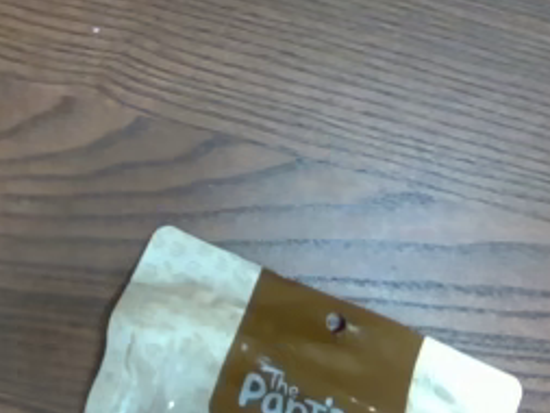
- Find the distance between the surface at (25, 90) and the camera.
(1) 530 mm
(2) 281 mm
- (2)
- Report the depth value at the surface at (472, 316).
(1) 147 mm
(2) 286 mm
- (2)
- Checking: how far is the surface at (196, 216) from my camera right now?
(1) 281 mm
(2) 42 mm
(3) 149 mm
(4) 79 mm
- (1)
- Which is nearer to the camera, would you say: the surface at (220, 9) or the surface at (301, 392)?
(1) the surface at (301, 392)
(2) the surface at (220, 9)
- (1)
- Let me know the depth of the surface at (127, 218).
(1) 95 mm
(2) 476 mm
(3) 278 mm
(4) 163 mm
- (3)
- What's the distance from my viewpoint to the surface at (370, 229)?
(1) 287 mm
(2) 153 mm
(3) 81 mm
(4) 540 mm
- (1)
